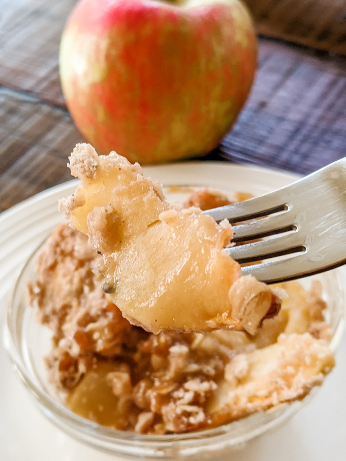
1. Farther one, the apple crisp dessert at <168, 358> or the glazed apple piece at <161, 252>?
The apple crisp dessert is further away.
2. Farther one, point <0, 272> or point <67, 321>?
Point <0, 272> is further away.
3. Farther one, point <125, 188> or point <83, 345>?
Point <83, 345> is further away.
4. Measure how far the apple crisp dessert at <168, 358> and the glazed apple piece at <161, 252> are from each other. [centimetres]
The distance is about 6.4 cm.
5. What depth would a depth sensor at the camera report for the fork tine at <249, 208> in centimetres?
Looks like 21.4 cm.
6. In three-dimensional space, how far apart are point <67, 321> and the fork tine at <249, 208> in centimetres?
Somewhere around 7.9 cm.
